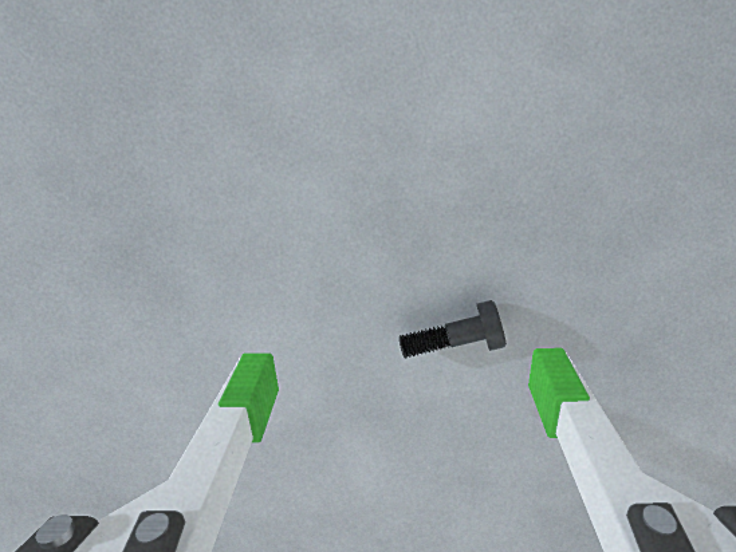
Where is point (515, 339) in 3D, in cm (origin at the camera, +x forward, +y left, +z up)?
(14.8, -5.0, -2.1)

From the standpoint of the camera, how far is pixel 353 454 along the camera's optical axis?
0.18 meters

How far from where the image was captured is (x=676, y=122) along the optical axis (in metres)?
0.11

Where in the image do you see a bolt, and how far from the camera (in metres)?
[457,332], 0.136 metres

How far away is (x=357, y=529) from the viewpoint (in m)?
0.20

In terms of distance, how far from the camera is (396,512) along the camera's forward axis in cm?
19.0

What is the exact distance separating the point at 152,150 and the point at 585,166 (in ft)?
0.40

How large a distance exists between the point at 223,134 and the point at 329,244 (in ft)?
0.14

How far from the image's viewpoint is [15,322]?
0.521ft

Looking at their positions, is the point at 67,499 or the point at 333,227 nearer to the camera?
the point at 333,227

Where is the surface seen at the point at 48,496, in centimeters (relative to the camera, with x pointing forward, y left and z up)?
(19.8, 13.1, -9.1)

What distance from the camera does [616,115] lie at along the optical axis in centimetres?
11.4

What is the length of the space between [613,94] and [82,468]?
230 mm

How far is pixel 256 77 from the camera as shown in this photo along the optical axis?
11.8 cm

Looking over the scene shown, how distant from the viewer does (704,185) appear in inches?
4.73

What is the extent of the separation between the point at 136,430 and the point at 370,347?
0.10 meters

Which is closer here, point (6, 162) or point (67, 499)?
point (6, 162)
